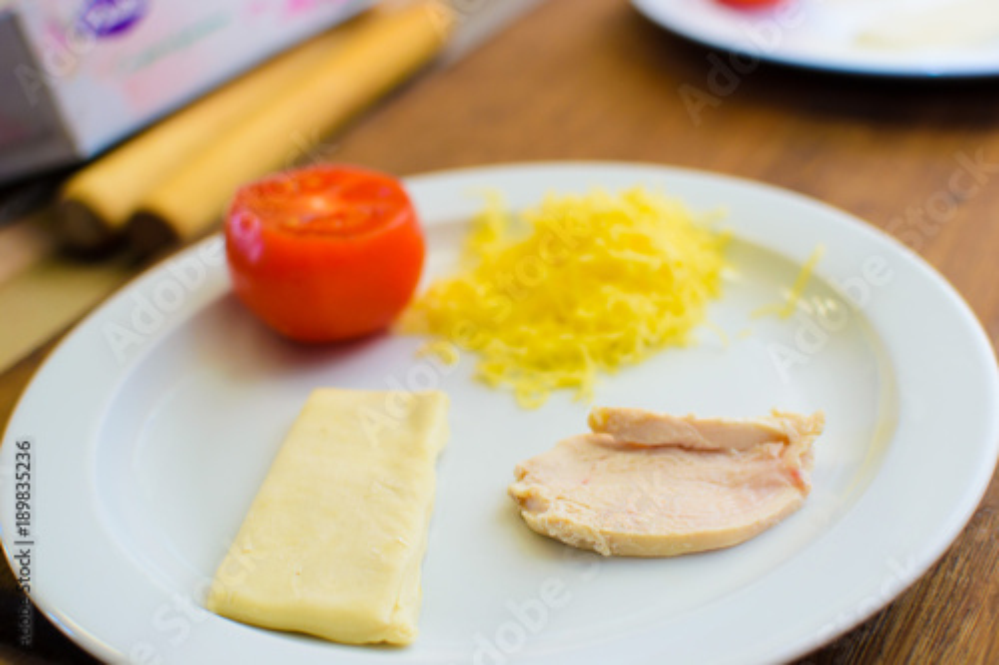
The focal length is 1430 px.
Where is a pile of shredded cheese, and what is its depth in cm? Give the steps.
Position in the image: (574, 288)
Endpoints: (402, 328), (722, 248)
Apparent span = √((722 - 402)² + (328 - 248)²) = 330 px
Actual span ≈ 10.2 cm
Depth = focal length × actual span / apparent span = 1430 × 10.2 / 330 = 44.2 cm
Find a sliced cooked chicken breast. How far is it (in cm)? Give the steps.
Position in the image: (666, 482)
Endpoints: (514, 498), (810, 466)
Apparent span = √((810 - 514)² + (498 - 466)²) = 298 px
Actual span ≈ 7.7 cm
Depth = focal length × actual span / apparent span = 1430 × 7.7 / 298 = 36.9 cm
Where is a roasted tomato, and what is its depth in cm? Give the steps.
Position in the image: (324, 250)
Endpoints: (226, 246), (422, 256)
Apparent span = √((422 - 226)² + (256 - 246)²) = 196 px
Actual span ≈ 5.9 cm
Depth = focal length × actual span / apparent span = 1430 × 5.9 / 196 = 43.0 cm
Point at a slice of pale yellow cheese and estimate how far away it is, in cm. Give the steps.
Position in the image: (340, 520)
Endpoints: (284, 630), (406, 392)
Apparent span = √((406 - 284)² + (630 - 392)²) = 267 px
Actual span ≈ 6.7 cm
Depth = focal length × actual span / apparent span = 1430 × 6.7 / 267 = 35.9 cm
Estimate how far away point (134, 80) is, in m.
0.553
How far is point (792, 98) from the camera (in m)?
0.565
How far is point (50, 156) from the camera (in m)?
0.543
